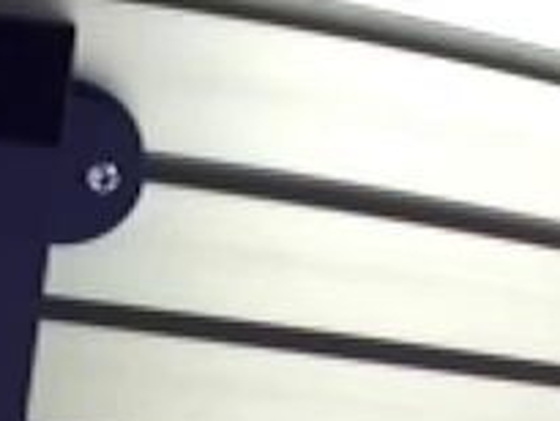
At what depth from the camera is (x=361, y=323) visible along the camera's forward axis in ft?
1.03

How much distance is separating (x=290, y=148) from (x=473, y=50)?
0.189 feet

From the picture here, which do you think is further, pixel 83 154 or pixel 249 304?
pixel 249 304

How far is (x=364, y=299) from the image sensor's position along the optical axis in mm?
311

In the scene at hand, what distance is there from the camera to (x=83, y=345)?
30.7 centimetres

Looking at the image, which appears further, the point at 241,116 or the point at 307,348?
the point at 307,348

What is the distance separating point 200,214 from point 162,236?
0.01 m

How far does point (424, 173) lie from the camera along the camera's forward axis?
29.2cm

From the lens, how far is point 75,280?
0.29 m

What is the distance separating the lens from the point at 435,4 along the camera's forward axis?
267mm

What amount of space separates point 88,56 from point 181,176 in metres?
0.04

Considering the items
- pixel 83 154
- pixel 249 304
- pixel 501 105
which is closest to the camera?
pixel 83 154

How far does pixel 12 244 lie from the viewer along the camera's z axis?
206 millimetres

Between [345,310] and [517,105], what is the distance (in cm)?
8.0

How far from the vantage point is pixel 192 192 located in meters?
0.29

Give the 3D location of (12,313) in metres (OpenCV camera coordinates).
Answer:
(-0.056, 0.021, 0.214)

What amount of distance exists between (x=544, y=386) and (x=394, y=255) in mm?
78

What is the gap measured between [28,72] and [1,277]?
47mm

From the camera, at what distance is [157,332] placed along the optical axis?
1.011 feet

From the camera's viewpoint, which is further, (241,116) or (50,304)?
(50,304)

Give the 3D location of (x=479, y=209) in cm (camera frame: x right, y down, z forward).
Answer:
(5.9, -0.1, 30.8)

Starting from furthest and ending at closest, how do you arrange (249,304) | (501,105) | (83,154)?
(249,304) > (501,105) > (83,154)

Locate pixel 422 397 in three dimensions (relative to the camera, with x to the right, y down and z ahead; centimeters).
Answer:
(4.7, 5.9, 33.3)
